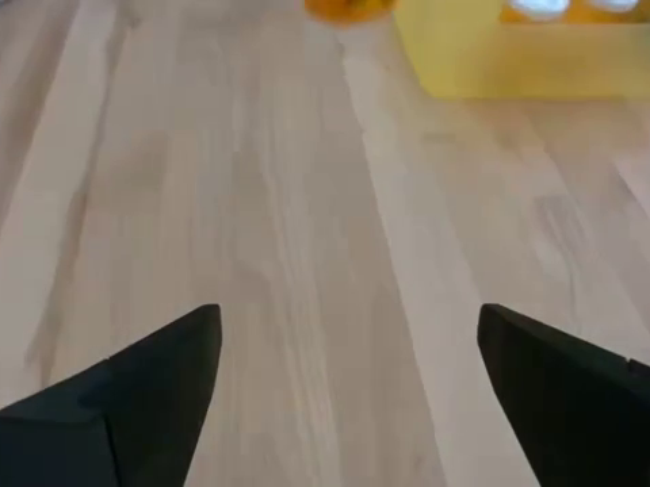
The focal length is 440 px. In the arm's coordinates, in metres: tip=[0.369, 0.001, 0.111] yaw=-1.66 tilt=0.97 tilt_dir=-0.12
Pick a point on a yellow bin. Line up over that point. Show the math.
Yellow bin: at (481, 58)
Spot straight below the gripper: (315, 430)
Gap right in the picture: about 0.126 m
Gap up in the picture: about 0.256 m
Picture right, in the arm's axes = (cos(yaw), sin(yaw)) = (cos(-1.66), sin(-1.66)) = (-0.089, -0.996)
Picture up, in the arm's axes = (-sin(yaw), cos(yaw)) = (0.996, -0.089)
Move = gap right * picture right + gap up * picture up = 0.126 * (-0.089, -0.996) + 0.256 * (0.996, -0.089) = (0.244, -0.148) m
New position = tip + move = (0.369, 0.001) + (0.244, -0.148) = (0.613, -0.147) m
Distance to move = sqrt(0.244^2 + (-0.148)^2) = 0.285 m
Lined up before moving (within 0.02 m)? 0.285 >= 0.02, so no
